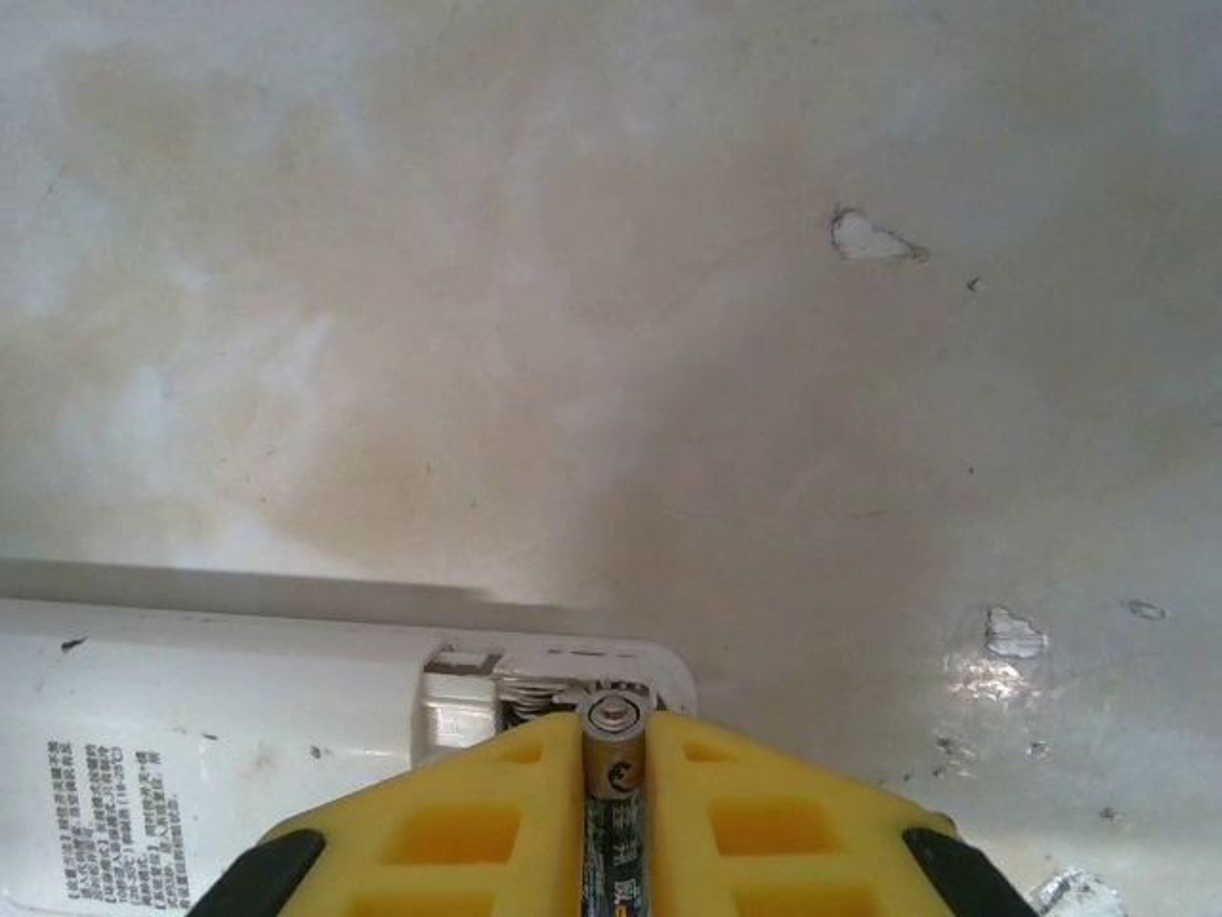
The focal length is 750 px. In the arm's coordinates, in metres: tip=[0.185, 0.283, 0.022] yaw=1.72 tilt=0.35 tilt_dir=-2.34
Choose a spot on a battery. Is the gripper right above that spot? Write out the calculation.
Battery: pixel (613, 761)
Going straight down, the gripper lands at: (616, 750)
Error right in the picture ≈ 0.001 m
Error up in the picture ≈ 0.002 m
Picture right, in the arm's axes = (cos(yaw), sin(yaw)) = (cos(1.72), sin(1.72)) = (-0.149, 0.989)
Picture up, in the arm's axes = (-sin(yaw), cos(yaw)) = (-0.989, -0.149)
Move = error right × picture right + error up × picture up = 0.001 × (-0.149, 0.989) + 0.002 × (-0.989, -0.149) = (-0.002, 0.001) m
Target = tip + move = (0.185, 0.283) + (-0.002, 0.001) = (0.183, 0.284) m
Length of the move = √((-0.002)² + 0.001²) = 0.002 m
Lined up (within 0.02 m)? 0.002 < 0.02, so yes
